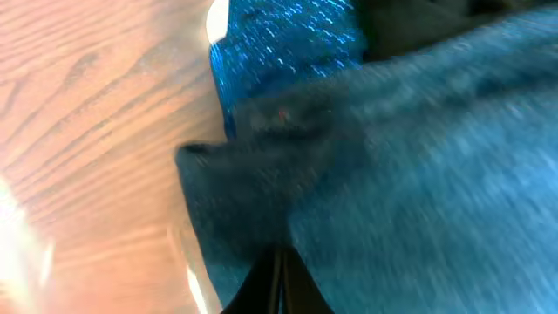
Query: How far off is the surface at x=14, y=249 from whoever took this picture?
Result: 213 mm
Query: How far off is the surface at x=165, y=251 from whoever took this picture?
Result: 206 mm
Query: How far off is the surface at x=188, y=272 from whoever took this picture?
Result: 211 mm
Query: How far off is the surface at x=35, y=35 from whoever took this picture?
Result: 162 mm
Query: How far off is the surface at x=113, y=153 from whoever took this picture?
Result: 183 mm
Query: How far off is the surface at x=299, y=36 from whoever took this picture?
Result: 154 mm
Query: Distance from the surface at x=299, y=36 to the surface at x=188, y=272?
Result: 181 mm
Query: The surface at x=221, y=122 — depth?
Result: 173 mm
